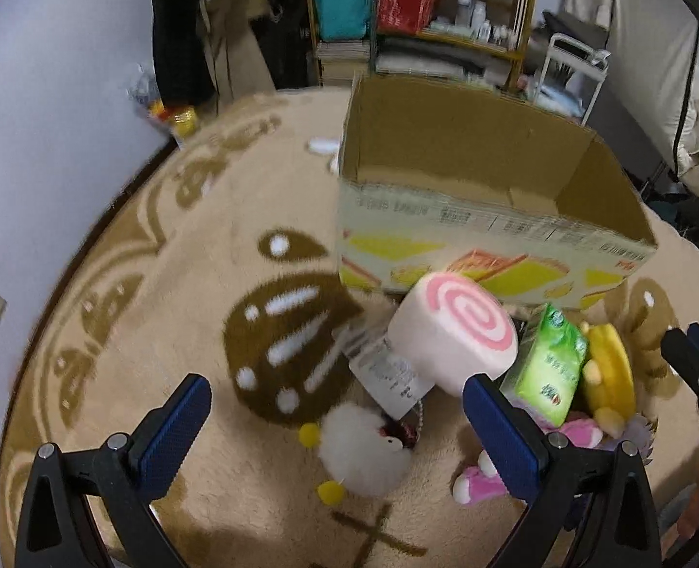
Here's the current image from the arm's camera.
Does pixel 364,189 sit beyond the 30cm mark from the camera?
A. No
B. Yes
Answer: A
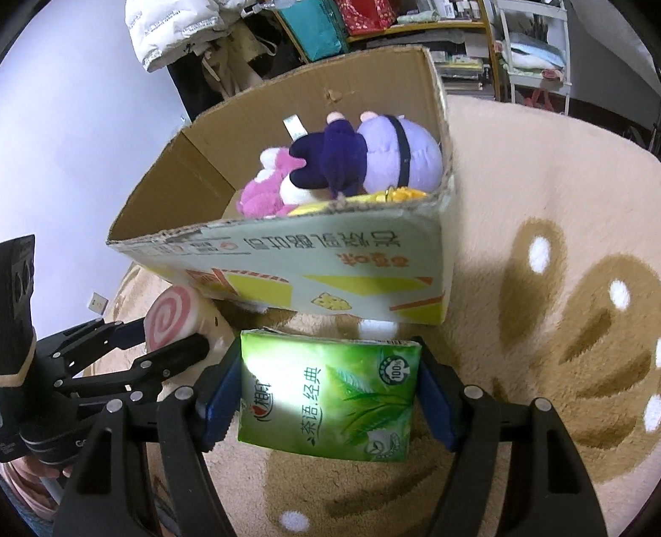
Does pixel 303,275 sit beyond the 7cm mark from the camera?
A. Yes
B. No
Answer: A
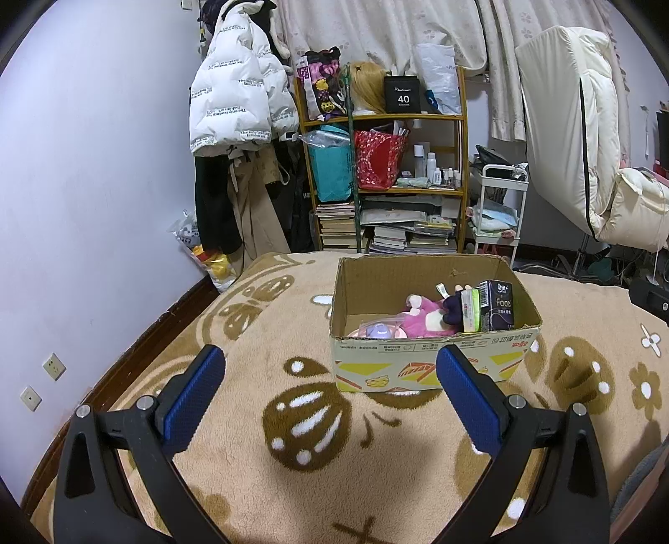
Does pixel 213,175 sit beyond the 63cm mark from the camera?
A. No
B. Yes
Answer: B
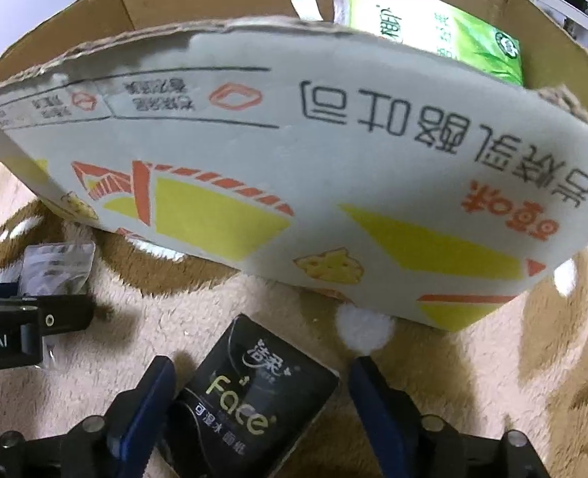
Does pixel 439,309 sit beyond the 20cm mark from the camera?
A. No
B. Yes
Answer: A
